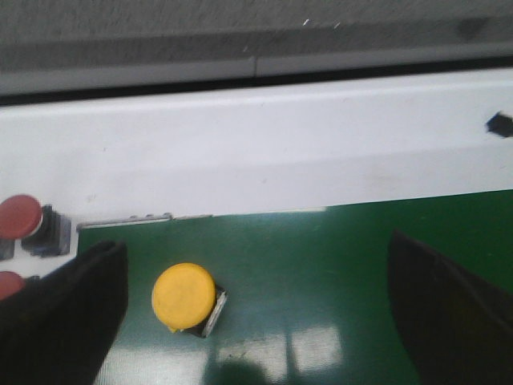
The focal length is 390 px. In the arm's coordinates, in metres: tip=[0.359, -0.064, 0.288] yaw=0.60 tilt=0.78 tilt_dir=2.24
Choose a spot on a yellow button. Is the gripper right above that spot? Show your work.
Yellow button: at (184, 289)
Going straight down, the gripper lands at: (263, 330)
Error right in the picture ≈ -0.047 m
Error up in the picture ≈ 0.018 m
Picture right, in the arm's axes = (cos(yaw), sin(yaw)) = (cos(0.60), sin(0.60)) = (0.825, 0.565)
Picture up, in the arm's axes = (-sin(yaw), cos(yaw)) = (-0.565, 0.825)
Move = error right × picture right + error up × picture up = -0.047 × (0.825, 0.565) + 0.018 × (-0.565, 0.825) = (-0.049, -0.012) m
Target = tip + move = (0.359, -0.064) + (-0.049, -0.012) = (0.310, -0.076) m
Length of the move = √((-0.049)² + (-0.012)²) = 0.050 m
Lined up (within 0.02 m)? 0.050 ≥ 0.02, so no
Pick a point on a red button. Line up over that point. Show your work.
Red button: at (20, 210)
Going straight down, the gripper lands at: (263, 330)
Error right in the picture ≈ -0.201 m
Error up in the picture ≈ 0.088 m
Picture right, in the arm's axes = (cos(yaw), sin(yaw)) = (cos(0.60), sin(0.60)) = (0.825, 0.565)
Picture up, in the arm's axes = (-sin(yaw), cos(yaw)) = (-0.565, 0.825)
Move = error right × picture right + error up × picture up = -0.201 × (0.825, 0.565) + 0.088 × (-0.565, 0.825) = (-0.216, -0.041) m
Target = tip + move = (0.359, -0.064) + (-0.216, -0.041) = (0.143, -0.105) m
Length of the move = √((-0.216)² + (-0.041)²) = 0.220 m
Lined up before the move (within 0.02 m)? 0.220 ≥ 0.02, so no
